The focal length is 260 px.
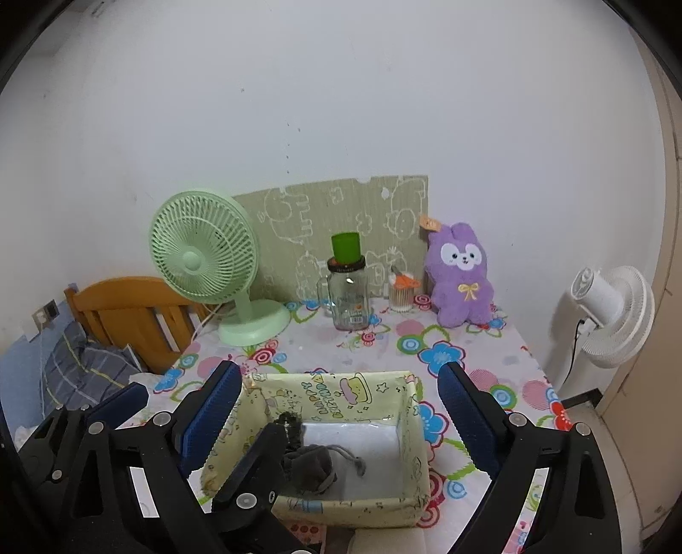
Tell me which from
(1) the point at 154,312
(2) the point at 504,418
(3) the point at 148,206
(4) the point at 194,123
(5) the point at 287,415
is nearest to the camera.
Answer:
(2) the point at 504,418

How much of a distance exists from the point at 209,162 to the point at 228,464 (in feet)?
2.014

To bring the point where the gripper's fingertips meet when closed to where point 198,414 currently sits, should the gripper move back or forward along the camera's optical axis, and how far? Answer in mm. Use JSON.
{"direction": "back", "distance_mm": 57}

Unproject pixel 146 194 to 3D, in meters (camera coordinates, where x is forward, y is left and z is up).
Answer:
(0.559, 0.544, 0.277)

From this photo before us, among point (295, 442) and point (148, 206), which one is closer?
point (295, 442)

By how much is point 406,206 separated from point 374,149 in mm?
144

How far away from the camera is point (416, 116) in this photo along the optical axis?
447 millimetres

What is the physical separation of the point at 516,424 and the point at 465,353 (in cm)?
39.3

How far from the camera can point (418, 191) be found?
524 millimetres

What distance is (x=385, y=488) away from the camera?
22.6 centimetres

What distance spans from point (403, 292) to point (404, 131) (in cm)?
34.6

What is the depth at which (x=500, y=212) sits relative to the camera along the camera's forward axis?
518 mm

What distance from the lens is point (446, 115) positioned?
1.433 feet

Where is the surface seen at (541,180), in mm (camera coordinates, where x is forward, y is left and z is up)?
(462, -504, 277)

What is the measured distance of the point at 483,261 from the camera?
0.484 metres

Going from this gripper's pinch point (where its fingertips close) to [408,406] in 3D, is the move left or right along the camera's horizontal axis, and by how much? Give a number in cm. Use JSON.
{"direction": "right", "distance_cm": 6.9}

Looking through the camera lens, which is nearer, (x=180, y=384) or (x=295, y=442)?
(x=295, y=442)

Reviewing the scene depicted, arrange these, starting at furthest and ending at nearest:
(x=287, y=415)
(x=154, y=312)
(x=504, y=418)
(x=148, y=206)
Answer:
(x=154, y=312) → (x=148, y=206) → (x=287, y=415) → (x=504, y=418)

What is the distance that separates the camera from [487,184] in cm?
49.5

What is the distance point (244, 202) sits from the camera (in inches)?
22.38

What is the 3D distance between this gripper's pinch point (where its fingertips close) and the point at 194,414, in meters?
0.076

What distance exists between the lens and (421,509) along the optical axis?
143 mm

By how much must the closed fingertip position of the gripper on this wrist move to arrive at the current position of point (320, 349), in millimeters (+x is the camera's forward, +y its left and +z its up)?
(354, 35, -71)

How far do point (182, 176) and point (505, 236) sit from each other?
825 mm

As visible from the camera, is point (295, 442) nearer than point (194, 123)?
Yes

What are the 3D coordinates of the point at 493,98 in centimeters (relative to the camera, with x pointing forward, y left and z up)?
(39.5, -35.1, 44.0)

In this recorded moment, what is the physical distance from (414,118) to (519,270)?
0.460 meters
